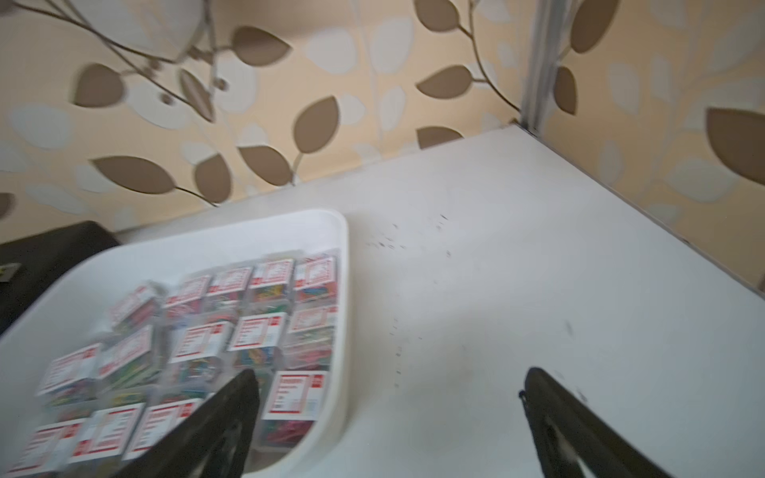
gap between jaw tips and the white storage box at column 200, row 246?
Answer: 13.8 inches
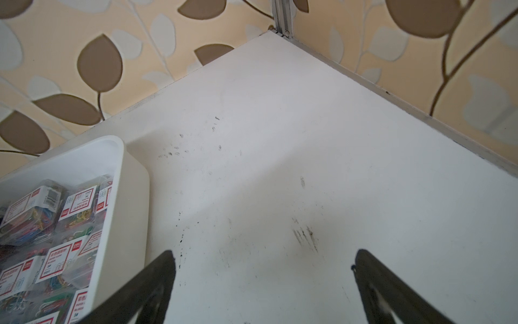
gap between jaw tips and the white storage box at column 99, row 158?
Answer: 12.4 inches
